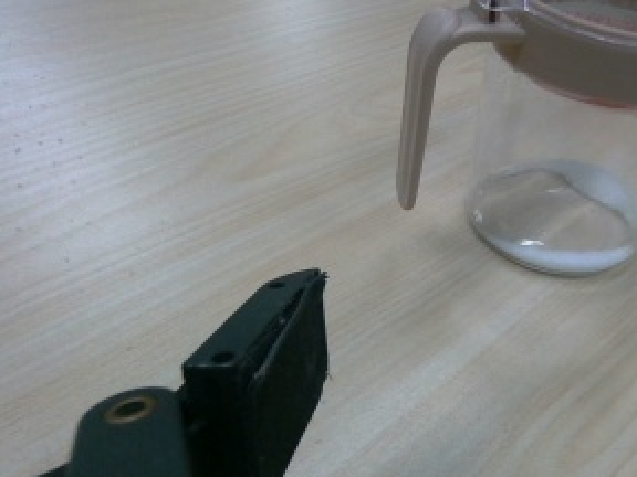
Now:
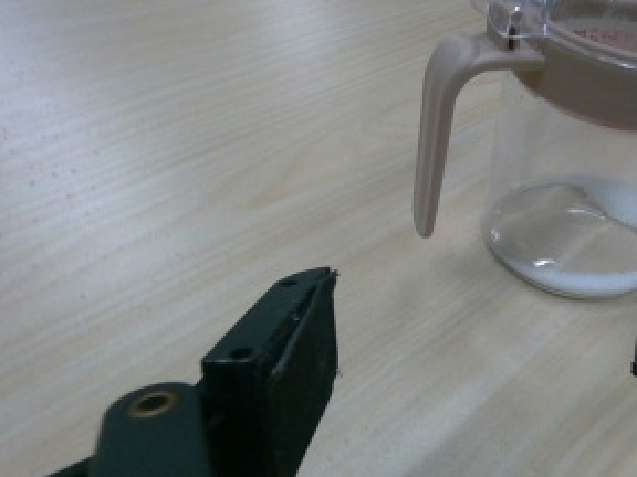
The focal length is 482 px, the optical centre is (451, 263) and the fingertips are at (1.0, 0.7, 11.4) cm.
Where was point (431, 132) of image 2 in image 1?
[413, 101]
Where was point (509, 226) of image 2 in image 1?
[492, 206]
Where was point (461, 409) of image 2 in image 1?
[437, 375]
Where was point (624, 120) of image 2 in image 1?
[603, 94]
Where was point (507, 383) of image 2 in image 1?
[483, 351]
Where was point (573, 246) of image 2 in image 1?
[554, 225]
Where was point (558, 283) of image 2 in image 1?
[536, 260]
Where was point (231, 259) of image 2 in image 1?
[216, 228]
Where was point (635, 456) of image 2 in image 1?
[605, 421]
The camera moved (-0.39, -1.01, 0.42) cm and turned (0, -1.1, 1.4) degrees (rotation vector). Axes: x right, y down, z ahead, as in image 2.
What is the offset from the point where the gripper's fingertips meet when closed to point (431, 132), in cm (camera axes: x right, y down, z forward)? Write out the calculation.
In image 1: (413, 101)
Lens distortion: small
Corrected for the turn = (413, 101) rotated by (0, 1.1, -1.4) degrees = (418, 102)
Shift in y = 102 - 132 = -30 px
Pixels from centre = 102 - 263 = -161 px
Depth = (focal length · move down - pixels from centre · move ahead) / shift = (482 · (-1.01) - (-161) · 0.42) / (-30) = (-486.82 - (-67.62)) / (-30) = -419.2 / (-30) = 14.0 cm
Right of the camera = (x - centre x) · depth / focal length = (431 - 451) · 14.0 / 482 = -0.6 cm
Down from the camera = (y - centre y) · depth / focal length = (132 - 263) · 14.0 / 482 = -3.8 cm
Offset = (right, down, depth) - fingertips = (-0.6, -3.8, 14.0) - (1.0, 0.7, 11.4) = (-1.6, -4.5, 2.6) cm
Between the fingers? no
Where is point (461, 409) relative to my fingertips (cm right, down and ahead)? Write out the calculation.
In image 1: (437, 375)
Lens distortion: small
Corrected for the turn = (437, 375) rotated by (0, 1.1, -1.4) degrees = (449, 375)
Shift in y = 375 - 409 = -34 px
Pixels from centre = 375 - 263 = 112 px
Depth = (focal length · move down - pixels from centre · move ahead) / shift = (482 · (-1.01) - 112 · 0.42) / (-34) = (-486.82 - 47.04) / (-34) = -533.86 / (-34) = 15.7 cm
Right of the camera = (x - centre x) · depth / focal length = (461 - 451) · 15.7 / 482 = 0.3 cm
Down from the camera = (y - centre y) · depth / focal length = (409 - 263) · 15.7 / 482 = 4.8 cm
Offset = (right, down, depth) - fingertips = (0.3, 4.8, 15.7) - (1.0, 0.7, 11.4) = (-0.7, 4.1, 4.3) cm
Between the fingers? no
